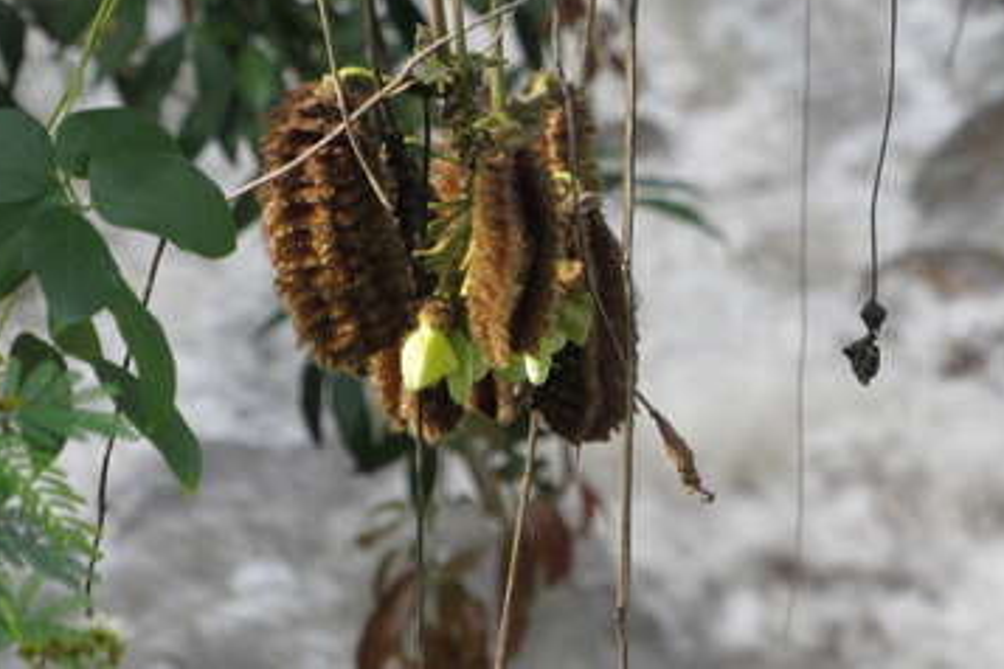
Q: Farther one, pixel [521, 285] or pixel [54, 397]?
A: pixel [54, 397]
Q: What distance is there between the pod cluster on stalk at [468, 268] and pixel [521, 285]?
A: 0.04 meters
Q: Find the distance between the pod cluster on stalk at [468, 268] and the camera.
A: 1.31 meters
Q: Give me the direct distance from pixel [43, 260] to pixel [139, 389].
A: 0.08 meters
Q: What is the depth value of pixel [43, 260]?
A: 1.27 meters
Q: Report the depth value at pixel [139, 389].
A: 1.32 meters
